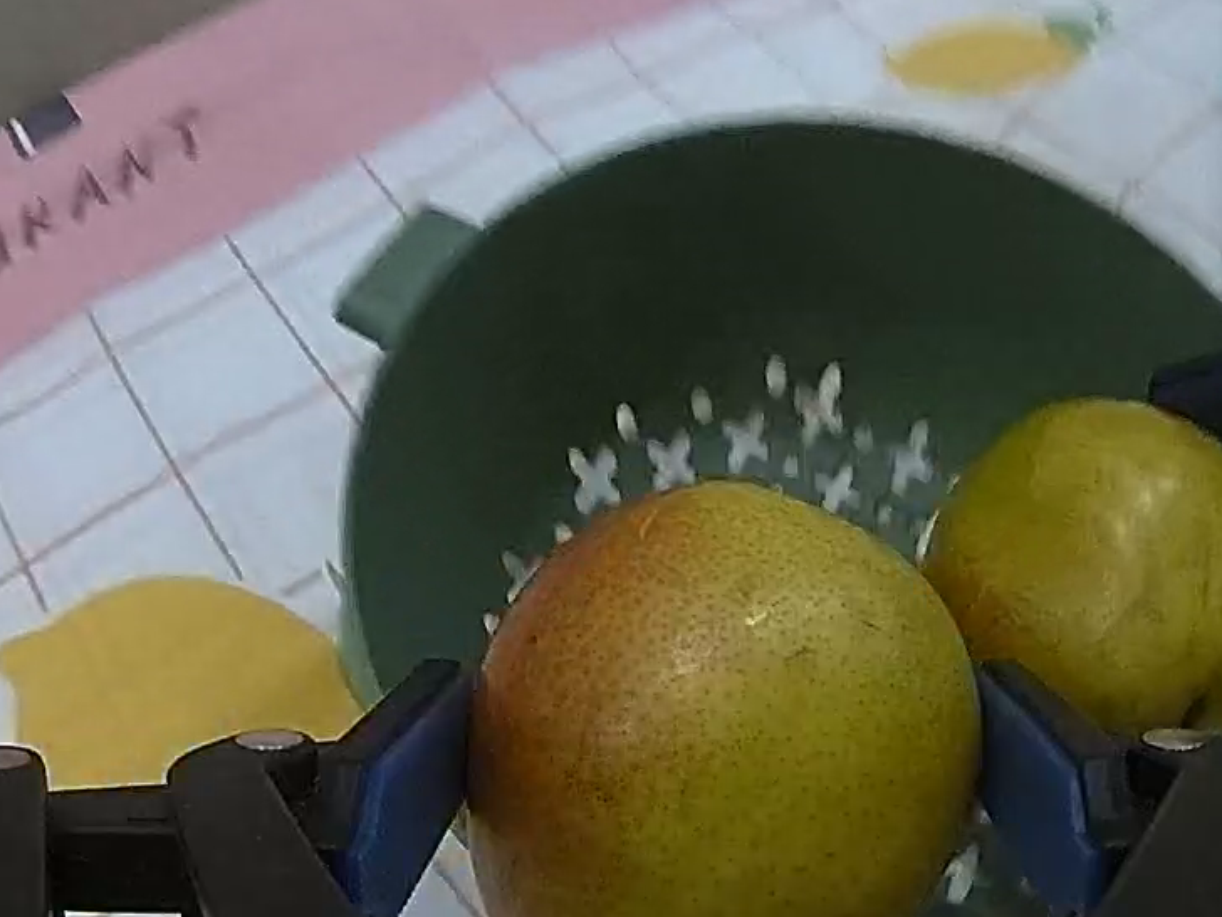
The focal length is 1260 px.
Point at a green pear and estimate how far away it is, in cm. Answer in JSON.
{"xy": [720, 770], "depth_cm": 11.7}
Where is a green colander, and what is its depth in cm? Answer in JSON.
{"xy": [823, 314], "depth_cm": 30.9}
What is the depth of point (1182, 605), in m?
0.170
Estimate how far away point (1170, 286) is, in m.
0.270
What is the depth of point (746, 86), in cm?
41.0
